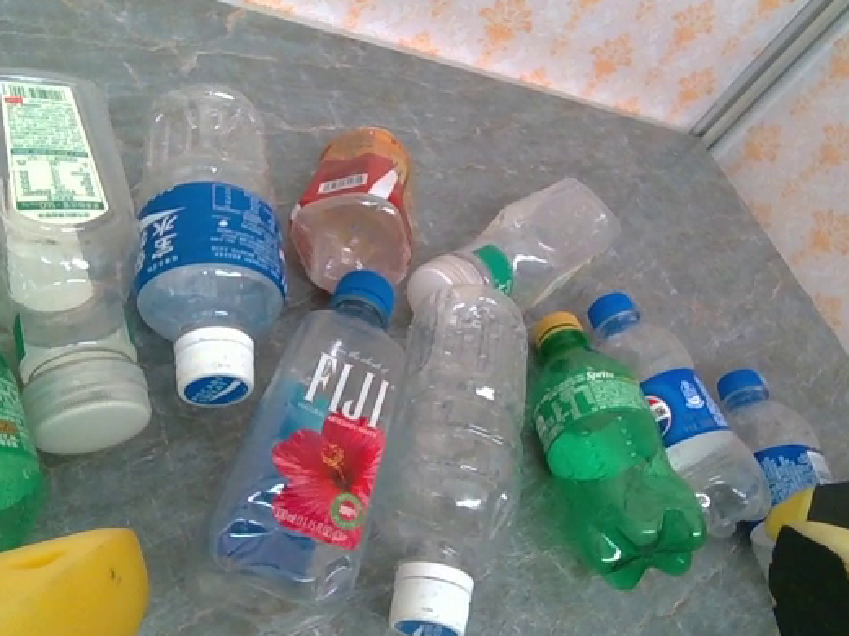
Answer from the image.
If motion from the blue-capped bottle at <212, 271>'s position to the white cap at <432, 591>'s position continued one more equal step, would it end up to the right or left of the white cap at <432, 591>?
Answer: right
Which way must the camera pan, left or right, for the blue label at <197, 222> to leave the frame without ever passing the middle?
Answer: right
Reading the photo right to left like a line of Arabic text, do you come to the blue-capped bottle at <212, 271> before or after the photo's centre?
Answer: after
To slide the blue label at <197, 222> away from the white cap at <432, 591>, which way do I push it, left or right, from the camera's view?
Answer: left
